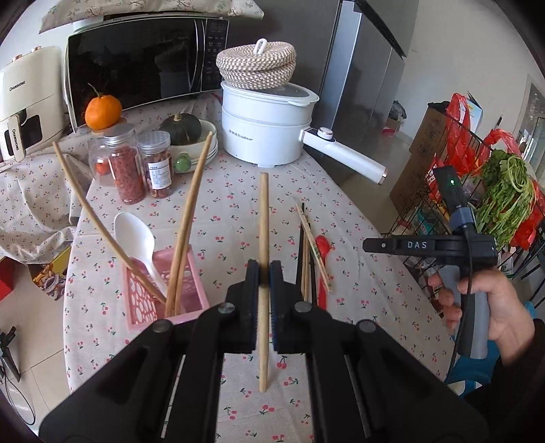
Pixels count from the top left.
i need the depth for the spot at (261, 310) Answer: 5.1in.
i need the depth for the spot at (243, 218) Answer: 14.8in.
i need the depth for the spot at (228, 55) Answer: 12.8in.
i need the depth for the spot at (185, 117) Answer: 16.0in.
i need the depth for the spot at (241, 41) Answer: 23.1in.
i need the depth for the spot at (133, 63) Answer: 13.2in.
